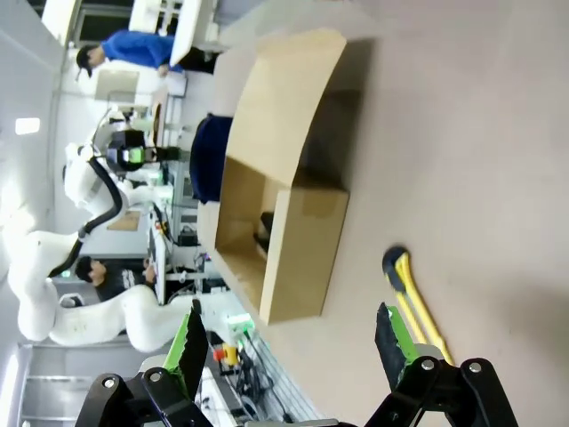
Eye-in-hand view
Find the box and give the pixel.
284,178

